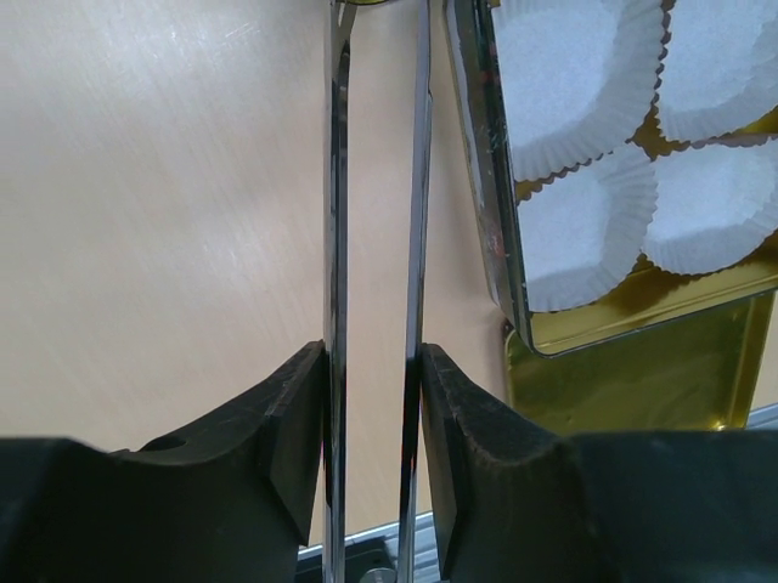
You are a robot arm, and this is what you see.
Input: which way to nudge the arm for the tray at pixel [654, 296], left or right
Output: Right
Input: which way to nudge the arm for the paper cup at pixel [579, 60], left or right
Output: Right
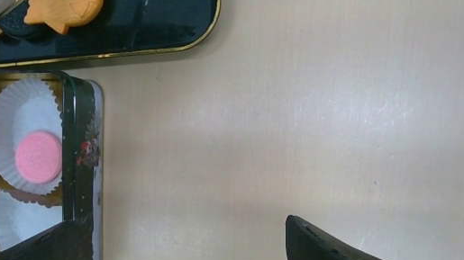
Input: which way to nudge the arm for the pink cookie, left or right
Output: Left
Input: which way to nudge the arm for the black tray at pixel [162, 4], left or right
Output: Left
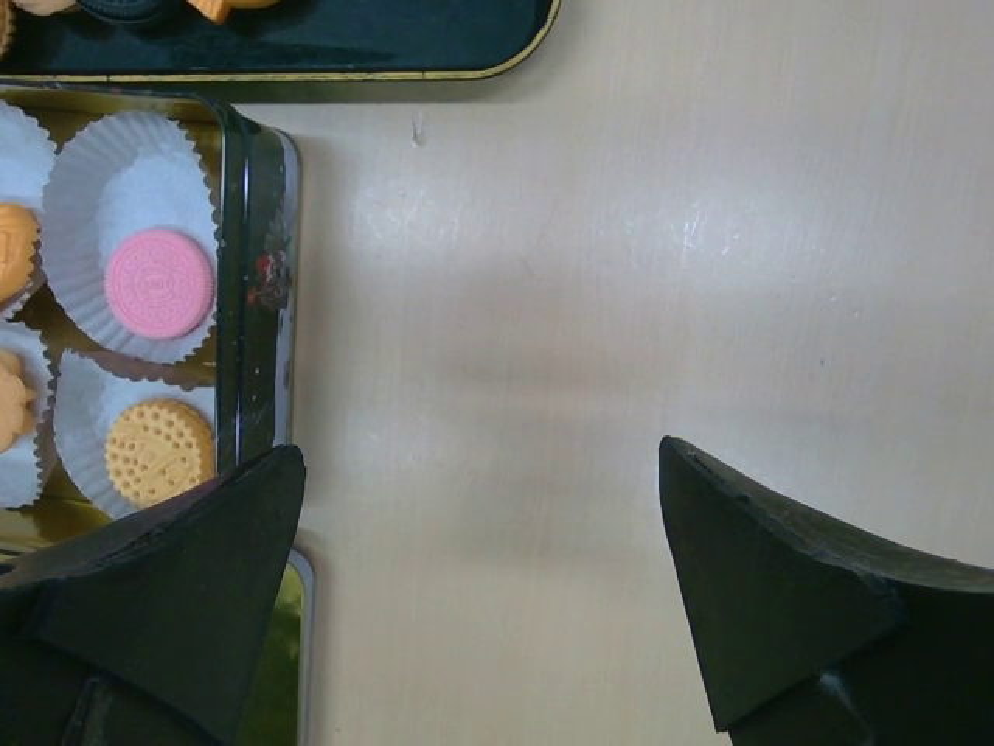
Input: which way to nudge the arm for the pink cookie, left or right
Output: Left
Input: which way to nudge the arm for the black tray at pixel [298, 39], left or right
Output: Left
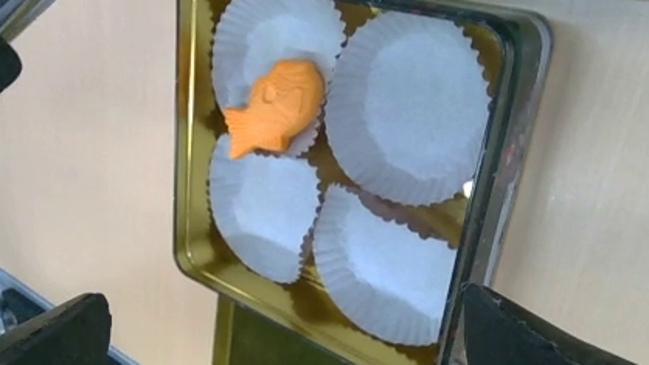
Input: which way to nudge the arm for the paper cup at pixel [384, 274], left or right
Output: Right
